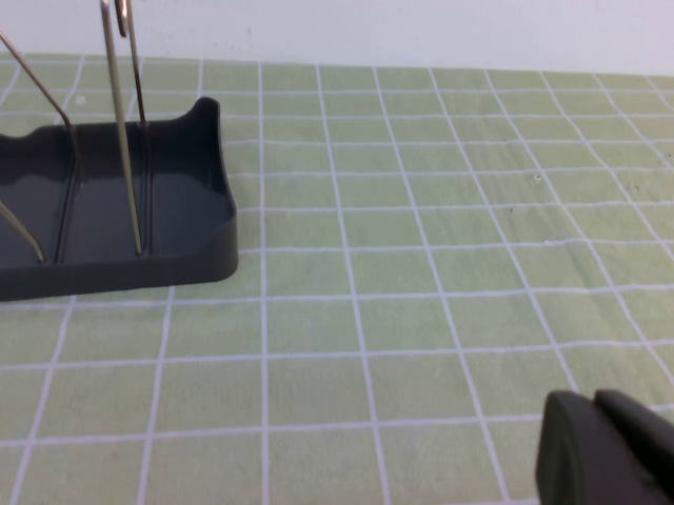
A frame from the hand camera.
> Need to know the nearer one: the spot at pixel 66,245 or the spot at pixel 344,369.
spot at pixel 344,369
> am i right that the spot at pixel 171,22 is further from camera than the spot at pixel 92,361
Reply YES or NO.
YES
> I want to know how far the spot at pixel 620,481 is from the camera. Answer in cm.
9
